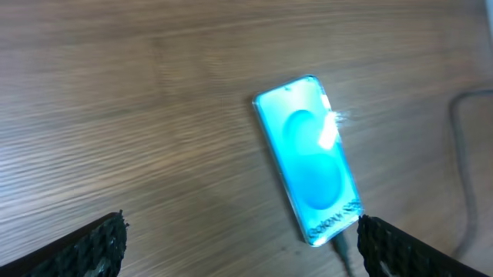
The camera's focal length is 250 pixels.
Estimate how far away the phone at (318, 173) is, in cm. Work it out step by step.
Real size ≈ 14.5 cm
Opposite edges: (285, 84), (340, 230)
Size in pixels = √((340 - 285)² + (230 - 84)²) = 156 px
Distance from the camera = focal length × real size / size in pixels = 250 × 14.5 / 156 = 23.2 cm
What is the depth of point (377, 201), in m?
0.268
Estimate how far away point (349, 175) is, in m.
0.241
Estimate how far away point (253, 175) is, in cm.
20.9
